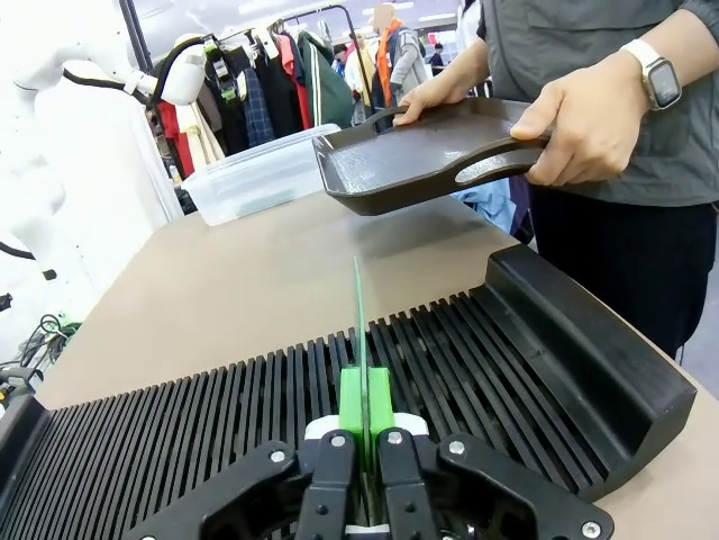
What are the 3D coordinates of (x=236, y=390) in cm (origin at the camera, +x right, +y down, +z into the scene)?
(-8.5, 7.6, 26.2)

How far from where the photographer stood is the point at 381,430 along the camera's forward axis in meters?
0.12

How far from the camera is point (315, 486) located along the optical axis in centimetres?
9.5

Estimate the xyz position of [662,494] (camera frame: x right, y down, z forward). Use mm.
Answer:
(140, 100, 130)

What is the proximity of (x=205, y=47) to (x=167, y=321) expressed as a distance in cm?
50.2

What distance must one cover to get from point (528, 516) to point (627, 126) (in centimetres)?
30.5

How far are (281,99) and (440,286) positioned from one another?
1.71 metres

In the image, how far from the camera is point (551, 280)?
0.787 ft

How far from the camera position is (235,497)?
91 mm

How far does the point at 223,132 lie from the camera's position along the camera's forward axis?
1832 millimetres

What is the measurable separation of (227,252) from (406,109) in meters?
0.36

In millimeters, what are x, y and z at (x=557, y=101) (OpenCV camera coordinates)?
(153, -138, 269)

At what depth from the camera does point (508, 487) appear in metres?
0.09

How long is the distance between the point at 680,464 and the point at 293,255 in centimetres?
45.3

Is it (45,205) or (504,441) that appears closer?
(504,441)

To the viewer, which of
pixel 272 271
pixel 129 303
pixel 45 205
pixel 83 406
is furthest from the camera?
pixel 45 205

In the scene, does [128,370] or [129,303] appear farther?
[129,303]

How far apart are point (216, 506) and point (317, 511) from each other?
0.03m

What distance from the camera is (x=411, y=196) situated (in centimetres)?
34.4

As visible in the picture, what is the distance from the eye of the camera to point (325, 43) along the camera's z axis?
177.2 cm

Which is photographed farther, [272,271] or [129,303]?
[129,303]

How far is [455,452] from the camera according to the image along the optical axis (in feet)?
0.35

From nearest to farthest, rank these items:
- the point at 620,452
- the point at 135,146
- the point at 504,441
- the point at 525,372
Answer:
the point at 620,452 < the point at 504,441 < the point at 525,372 < the point at 135,146
